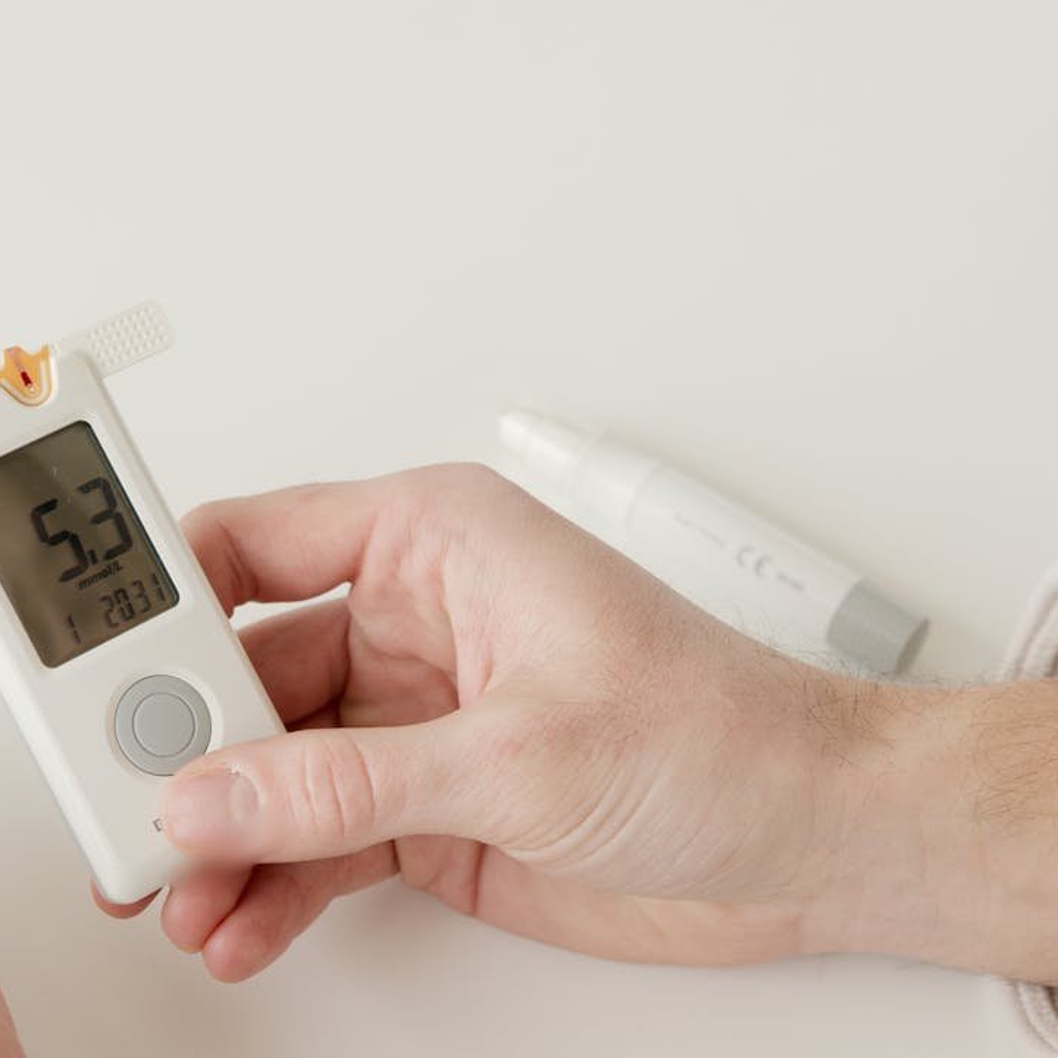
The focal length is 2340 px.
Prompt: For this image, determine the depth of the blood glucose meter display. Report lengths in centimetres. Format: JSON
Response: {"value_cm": 41.5}

